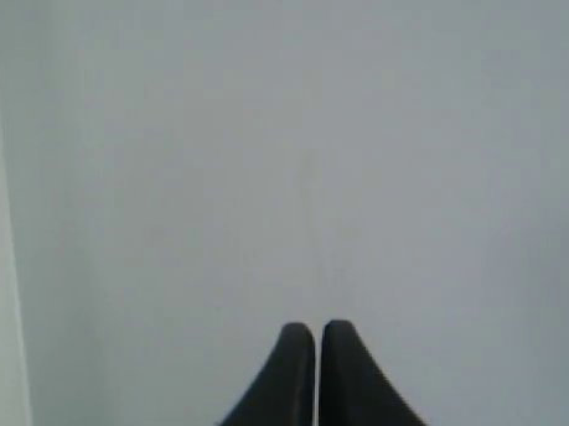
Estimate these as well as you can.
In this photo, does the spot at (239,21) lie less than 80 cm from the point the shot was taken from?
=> yes
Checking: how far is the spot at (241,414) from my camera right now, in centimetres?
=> Around 8.4 cm.
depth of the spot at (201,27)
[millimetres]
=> Its depth is about 386 mm.
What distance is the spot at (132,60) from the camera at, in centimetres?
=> I'd estimate 40.2 cm.
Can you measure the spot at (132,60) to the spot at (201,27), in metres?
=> About 0.052 m, straight-line.
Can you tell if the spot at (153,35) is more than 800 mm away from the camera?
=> no
